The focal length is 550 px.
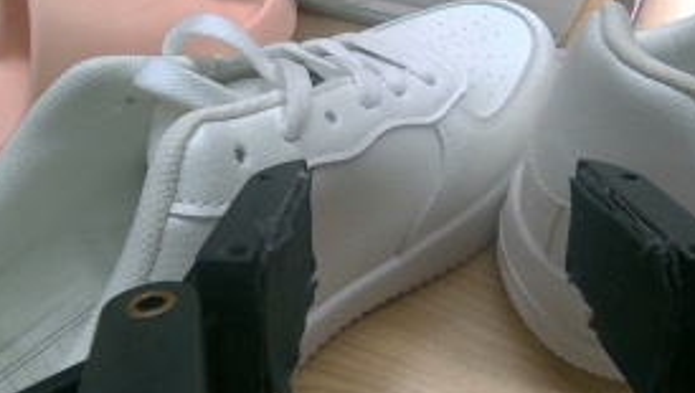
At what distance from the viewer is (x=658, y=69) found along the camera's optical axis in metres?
0.113

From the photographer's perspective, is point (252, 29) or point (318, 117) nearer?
point (318, 117)

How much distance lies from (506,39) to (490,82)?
0.032 meters

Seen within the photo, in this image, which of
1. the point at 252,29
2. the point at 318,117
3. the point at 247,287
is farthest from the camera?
the point at 252,29

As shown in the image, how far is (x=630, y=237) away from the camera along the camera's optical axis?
0.076 m

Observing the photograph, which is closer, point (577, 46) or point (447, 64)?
point (577, 46)

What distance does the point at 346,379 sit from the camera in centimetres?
18.5

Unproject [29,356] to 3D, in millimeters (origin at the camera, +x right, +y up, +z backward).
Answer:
(-95, -48, -176)

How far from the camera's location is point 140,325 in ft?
0.222

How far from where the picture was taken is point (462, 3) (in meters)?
0.233

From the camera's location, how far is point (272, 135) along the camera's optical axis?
12.8 centimetres

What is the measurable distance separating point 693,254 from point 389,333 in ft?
0.452

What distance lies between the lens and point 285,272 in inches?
3.23

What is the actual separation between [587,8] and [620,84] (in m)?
0.235

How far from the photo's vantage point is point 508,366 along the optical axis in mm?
181

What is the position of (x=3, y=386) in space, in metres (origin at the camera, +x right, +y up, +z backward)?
(-0.098, -0.055, -0.170)

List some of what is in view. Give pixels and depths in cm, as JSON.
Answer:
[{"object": "sneakers", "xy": [366, 143], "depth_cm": 14.8}]

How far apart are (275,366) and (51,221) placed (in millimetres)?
116
